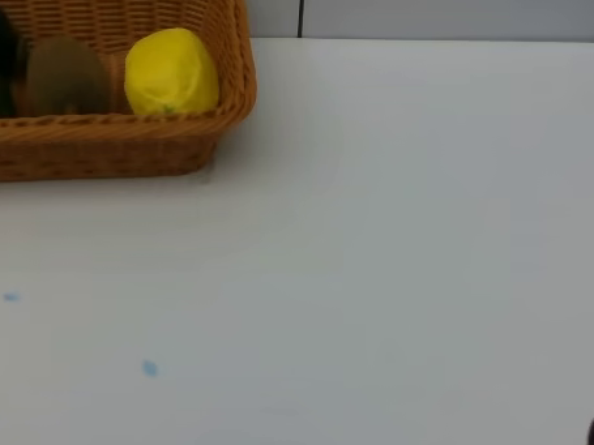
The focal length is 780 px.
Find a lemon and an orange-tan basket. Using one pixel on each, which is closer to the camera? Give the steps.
Lemon: pixel (171, 71), depth ≈ 46.4 cm
Orange-tan basket: pixel (105, 7), depth ≈ 54.7 cm
Compare the depths: 46.4 < 54.7
Answer: lemon
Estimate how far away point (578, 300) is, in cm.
43.5
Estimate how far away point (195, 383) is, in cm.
39.5
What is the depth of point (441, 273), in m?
0.447
